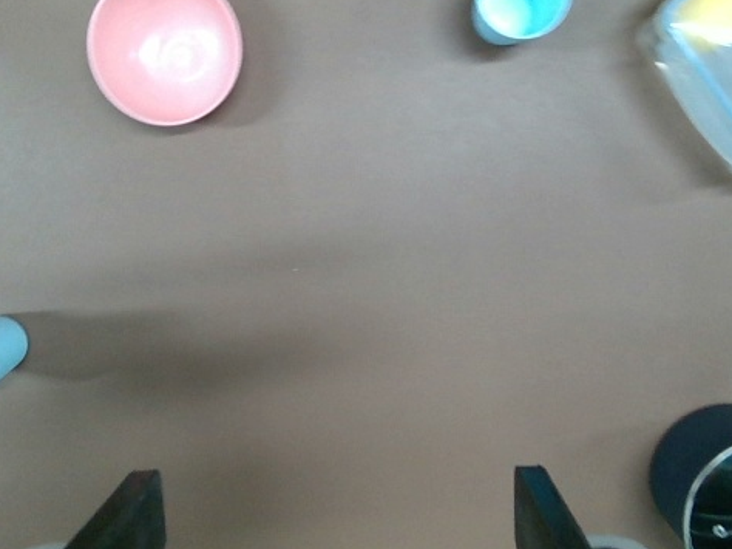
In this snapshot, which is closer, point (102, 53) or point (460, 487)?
point (102, 53)

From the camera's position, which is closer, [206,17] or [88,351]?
[206,17]

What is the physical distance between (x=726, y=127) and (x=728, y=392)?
11.23 inches

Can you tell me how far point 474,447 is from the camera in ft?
2.099

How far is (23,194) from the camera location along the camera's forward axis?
601 millimetres

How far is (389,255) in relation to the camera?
60.4cm

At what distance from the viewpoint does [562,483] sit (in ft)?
2.119

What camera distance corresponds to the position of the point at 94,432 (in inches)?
25.43

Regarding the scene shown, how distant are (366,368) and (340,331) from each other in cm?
4.8

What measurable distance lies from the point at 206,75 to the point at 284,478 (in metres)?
0.423

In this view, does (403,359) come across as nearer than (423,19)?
No

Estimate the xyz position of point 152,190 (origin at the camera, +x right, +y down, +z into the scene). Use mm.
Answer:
(-213, -83, 598)

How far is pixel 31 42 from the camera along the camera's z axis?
57.5cm

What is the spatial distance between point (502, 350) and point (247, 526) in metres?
0.338

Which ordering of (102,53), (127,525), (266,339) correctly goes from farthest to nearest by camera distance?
1. (266,339)
2. (102,53)
3. (127,525)

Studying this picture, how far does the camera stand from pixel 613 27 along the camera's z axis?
560 millimetres

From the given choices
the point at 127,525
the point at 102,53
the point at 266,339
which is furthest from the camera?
the point at 266,339

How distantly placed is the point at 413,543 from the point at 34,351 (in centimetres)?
45.3

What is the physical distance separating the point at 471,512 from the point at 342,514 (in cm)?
14.1

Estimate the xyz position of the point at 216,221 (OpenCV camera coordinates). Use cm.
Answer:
(-14.9, -5.3, 60.2)

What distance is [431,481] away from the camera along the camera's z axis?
0.648 metres

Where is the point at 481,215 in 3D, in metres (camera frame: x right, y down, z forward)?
(0.115, -0.059, 0.595)

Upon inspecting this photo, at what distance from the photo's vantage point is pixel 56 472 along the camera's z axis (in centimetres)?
65.5
